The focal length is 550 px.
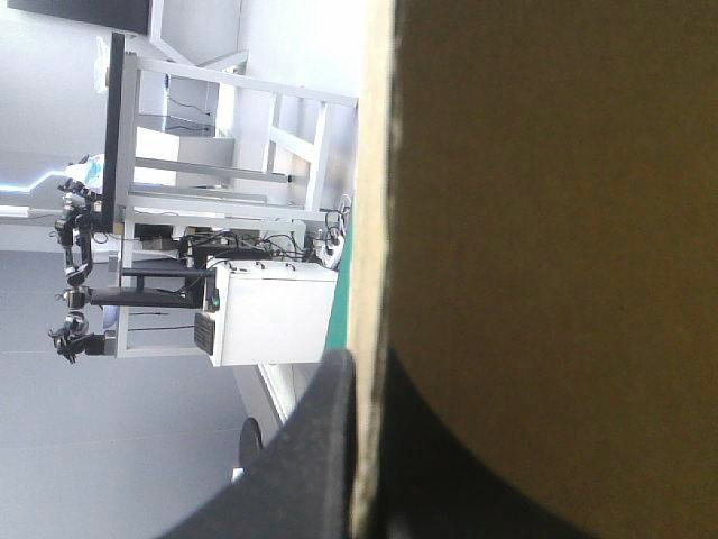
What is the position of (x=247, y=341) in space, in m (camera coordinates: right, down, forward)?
(-0.451, 0.420, 2.336)

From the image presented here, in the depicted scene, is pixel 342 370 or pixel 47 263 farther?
pixel 47 263

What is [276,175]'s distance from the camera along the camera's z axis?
3.393 meters

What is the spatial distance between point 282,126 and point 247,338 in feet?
5.165

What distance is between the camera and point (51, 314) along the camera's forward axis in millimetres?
3661

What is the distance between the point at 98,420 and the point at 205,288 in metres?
1.088

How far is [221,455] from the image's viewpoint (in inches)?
114.93

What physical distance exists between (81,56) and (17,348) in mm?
1980

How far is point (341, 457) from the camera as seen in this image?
0.077 m

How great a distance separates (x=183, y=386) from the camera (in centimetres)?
334.3

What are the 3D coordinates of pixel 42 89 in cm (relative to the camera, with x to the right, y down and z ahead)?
(-211.3, -103.5, 379.3)

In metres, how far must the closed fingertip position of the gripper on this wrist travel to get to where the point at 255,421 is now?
2.380

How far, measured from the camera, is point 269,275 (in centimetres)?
236.3

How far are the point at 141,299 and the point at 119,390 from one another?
103.9 centimetres

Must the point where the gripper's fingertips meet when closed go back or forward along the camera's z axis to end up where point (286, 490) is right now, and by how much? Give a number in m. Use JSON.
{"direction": "back", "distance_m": 0.052}

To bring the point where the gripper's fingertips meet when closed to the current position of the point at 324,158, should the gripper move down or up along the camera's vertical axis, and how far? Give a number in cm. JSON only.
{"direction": "up", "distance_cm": 43.4}

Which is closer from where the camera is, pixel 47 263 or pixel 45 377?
pixel 45 377

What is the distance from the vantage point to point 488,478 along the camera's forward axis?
70 millimetres

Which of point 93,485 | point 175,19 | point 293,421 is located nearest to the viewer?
point 293,421

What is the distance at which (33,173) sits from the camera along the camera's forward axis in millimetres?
3866

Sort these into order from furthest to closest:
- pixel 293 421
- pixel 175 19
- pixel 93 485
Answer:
pixel 175 19 > pixel 93 485 > pixel 293 421

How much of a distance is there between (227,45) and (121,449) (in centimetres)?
268.3

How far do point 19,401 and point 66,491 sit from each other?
0.676m

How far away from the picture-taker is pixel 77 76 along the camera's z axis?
386.0 centimetres

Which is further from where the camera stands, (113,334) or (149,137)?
(149,137)

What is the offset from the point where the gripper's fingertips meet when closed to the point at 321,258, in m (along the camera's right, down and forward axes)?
(-0.170, 0.053, 2.687)

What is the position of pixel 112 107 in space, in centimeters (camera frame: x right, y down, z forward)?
(-90.3, -50.4, 208.9)
